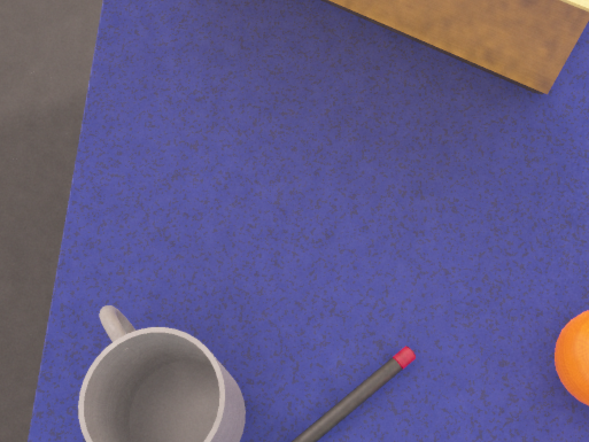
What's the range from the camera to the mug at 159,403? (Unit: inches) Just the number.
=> 17.0
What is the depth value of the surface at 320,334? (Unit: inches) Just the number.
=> 17.7
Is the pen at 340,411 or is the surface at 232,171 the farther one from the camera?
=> surface at 232,171
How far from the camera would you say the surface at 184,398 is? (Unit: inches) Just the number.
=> 17.0
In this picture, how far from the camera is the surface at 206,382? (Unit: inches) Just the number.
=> 17.1
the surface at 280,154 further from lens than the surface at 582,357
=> Yes
